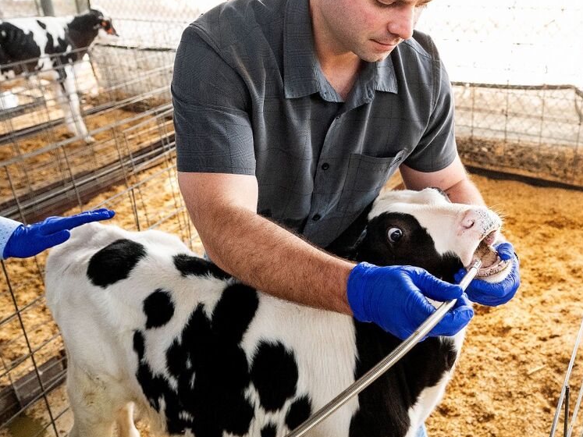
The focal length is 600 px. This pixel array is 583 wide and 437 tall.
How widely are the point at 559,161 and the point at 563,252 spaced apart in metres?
1.30

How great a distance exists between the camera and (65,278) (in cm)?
208

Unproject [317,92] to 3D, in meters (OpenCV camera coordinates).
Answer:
(0.08, -0.38, 1.78)

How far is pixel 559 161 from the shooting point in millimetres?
4940

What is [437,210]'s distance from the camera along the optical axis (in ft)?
5.41

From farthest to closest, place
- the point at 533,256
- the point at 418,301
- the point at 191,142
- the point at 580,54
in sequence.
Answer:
the point at 580,54 > the point at 533,256 > the point at 191,142 > the point at 418,301

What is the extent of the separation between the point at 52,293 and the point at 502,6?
4453 mm

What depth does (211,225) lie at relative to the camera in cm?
162

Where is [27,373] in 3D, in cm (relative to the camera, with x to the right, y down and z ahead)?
(-130, 76, 309)

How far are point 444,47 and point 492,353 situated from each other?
3.39 meters

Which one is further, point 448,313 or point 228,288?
point 228,288

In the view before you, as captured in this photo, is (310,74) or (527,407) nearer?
(310,74)

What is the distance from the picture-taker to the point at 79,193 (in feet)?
16.8

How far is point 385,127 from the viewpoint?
1.94 metres

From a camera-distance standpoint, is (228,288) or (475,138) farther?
(475,138)

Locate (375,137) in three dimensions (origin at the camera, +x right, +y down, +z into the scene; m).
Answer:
(0.28, -0.27, 1.95)

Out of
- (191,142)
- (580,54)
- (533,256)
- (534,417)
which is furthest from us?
(580,54)

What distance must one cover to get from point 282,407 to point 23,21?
6660mm

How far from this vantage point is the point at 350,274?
1.33 metres

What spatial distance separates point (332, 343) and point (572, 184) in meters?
3.87

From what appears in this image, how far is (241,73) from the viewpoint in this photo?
1.68 meters

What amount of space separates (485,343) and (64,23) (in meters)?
6.40

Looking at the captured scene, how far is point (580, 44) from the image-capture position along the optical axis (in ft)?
16.0
